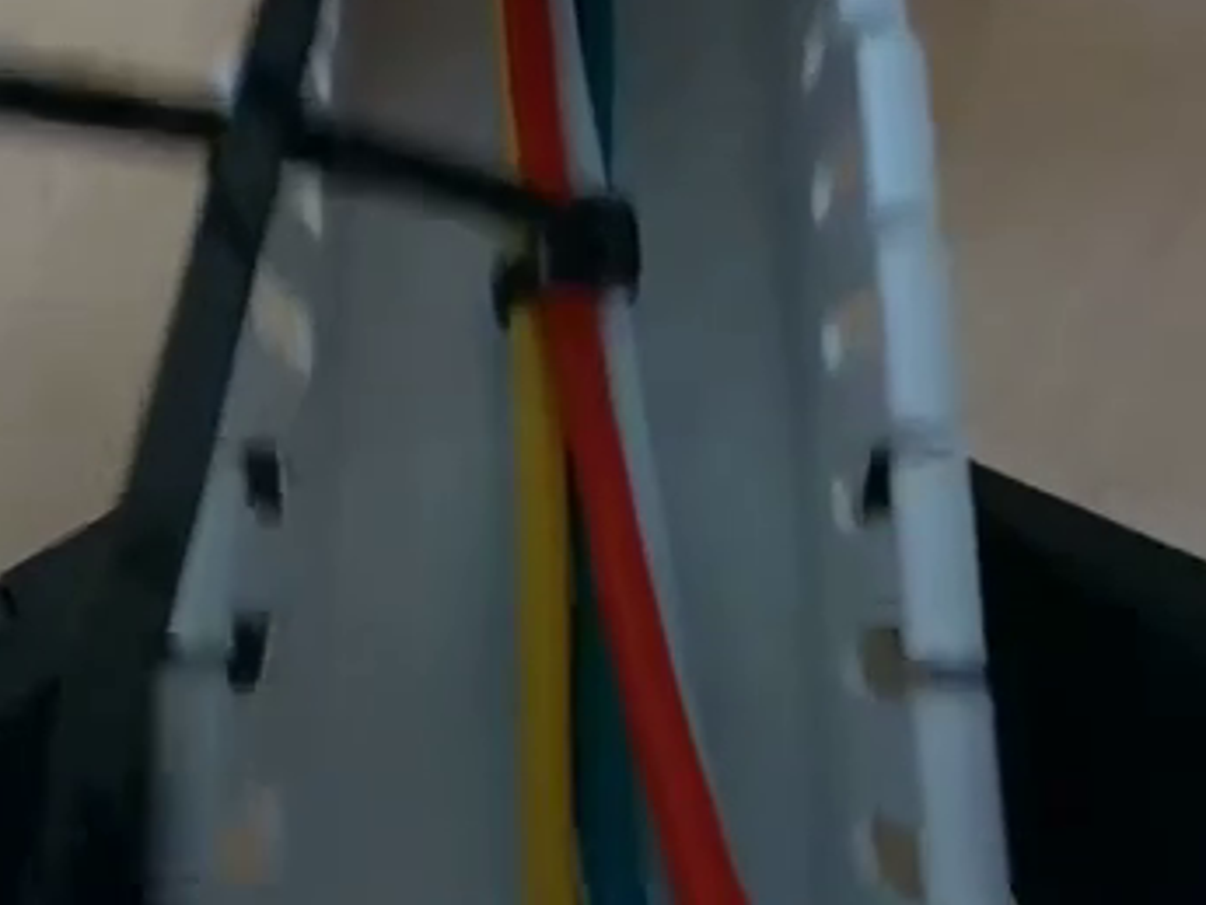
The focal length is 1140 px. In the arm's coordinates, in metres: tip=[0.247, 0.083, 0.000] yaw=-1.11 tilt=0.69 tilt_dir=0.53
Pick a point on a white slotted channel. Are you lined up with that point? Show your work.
White slotted channel: at (896, 424)
Where the gripper would land if lowered vertically: (591, 491)
Offset right in the image ~ 0.021 m
Offset up in the image ~ 0.000 m
Image right, in the arm's axes = (cos(yaw), sin(yaw)) = (cos(-1.11), sin(-1.11)) = (0.445, -0.896)
Image up, in the arm's axes = (-sin(yaw), cos(yaw)) = (0.896, 0.445)
Move = offset right * image right + offset up * image up = 0.021 * (0.445, -0.896) + 0.000 * (0.896, 0.445) = (0.009, -0.019) m
New position = tip + move = (0.247, 0.083) + (0.009, -0.019) = (0.256, 0.064) m
Length of the move = sqrt(0.009**2 + (-0.019)**2) = 0.021 m
Lined up (within 0.02 m)? 0.021 >= 0.02, so no
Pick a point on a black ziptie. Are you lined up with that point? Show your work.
Black ziptie: at (564, 253)
Where the gripper would land if lowered vertically: (591, 491)
Offset right in the image ~ -0.002 m
Offset up in the image ~ 0.020 m
Image right, in the arm's axes = (cos(yaw), sin(yaw)) = (cos(-1.11), sin(-1.11)) = (0.445, -0.896)
Image up, in the arm's axes = (-sin(yaw), cos(yaw)) = (0.896, 0.445)
Move = offset right * image right + offset up * image up = -0.002 * (0.445, -0.896) + 0.020 * (0.896, 0.445) = (0.017, 0.011) m
New position = tip + move = (0.247, 0.083) + (0.017, 0.011) = (0.264, 0.094) m
Length of the move = sqrt(0.017**2 + 0.011**2) = 0.02025 m
Lined up (within 0.02 m)? 0.02025 >= 0.02, so no
